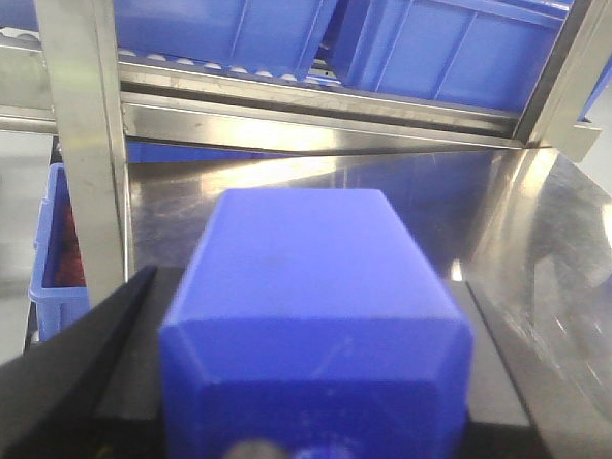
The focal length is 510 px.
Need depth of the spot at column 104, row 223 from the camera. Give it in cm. 61.0
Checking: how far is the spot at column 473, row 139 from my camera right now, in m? 0.747
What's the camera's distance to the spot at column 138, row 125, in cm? 55.1
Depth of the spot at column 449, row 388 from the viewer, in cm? 7.0
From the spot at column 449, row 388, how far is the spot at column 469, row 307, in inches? 1.4
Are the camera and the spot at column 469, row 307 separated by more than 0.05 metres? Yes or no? Yes.
